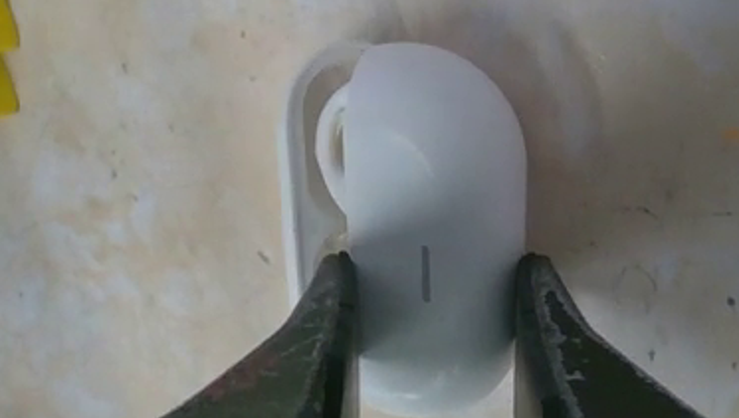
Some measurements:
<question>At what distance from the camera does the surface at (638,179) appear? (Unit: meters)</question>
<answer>0.137 m.</answer>
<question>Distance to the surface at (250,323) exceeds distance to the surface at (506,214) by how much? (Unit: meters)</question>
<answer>0.065 m.</answer>
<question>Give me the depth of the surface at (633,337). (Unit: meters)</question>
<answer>0.147 m.</answer>
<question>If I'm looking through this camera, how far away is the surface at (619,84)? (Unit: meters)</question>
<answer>0.133 m.</answer>
